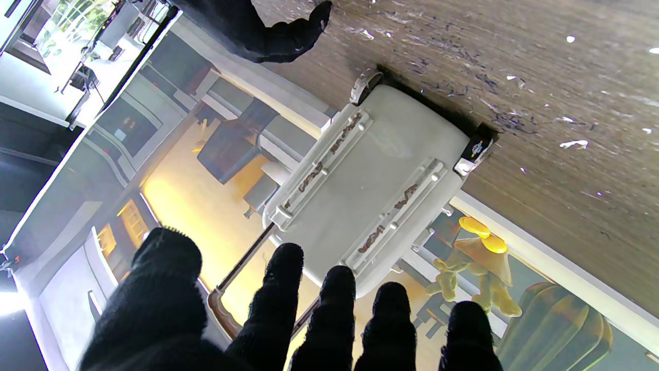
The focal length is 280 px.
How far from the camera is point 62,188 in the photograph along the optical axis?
3.283 ft

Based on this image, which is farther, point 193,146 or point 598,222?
point 193,146

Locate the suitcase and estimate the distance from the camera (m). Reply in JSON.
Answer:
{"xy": [360, 191], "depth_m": 0.364}

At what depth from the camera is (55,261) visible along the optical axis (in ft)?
2.985

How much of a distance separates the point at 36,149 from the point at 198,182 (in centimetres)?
389.2

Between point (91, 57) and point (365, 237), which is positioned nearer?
point (365, 237)

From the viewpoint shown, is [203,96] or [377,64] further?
[203,96]

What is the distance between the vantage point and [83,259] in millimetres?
859

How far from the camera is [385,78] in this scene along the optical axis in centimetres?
39.0

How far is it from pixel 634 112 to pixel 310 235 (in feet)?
1.021

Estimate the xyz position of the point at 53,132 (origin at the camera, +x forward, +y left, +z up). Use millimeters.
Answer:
(3437, 3304, 838)

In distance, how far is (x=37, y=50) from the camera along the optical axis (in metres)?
2.942

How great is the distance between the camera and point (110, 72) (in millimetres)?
1830

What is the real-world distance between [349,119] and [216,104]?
0.619m

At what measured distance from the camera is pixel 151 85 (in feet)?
3.240

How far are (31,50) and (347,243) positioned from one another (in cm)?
441.1

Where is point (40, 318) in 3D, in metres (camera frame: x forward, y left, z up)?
(0.864, 0.876, -0.371)

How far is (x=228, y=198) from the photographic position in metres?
0.736
